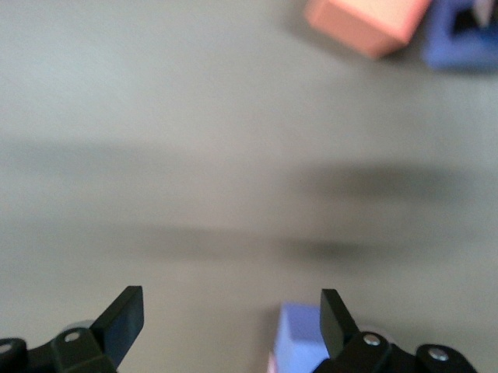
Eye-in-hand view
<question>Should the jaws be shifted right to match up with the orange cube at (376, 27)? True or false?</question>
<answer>true</answer>
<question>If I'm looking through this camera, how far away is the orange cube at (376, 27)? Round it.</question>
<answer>20 cm</answer>
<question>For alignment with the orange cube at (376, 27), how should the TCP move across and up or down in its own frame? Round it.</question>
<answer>right 9 cm, then up 17 cm</answer>
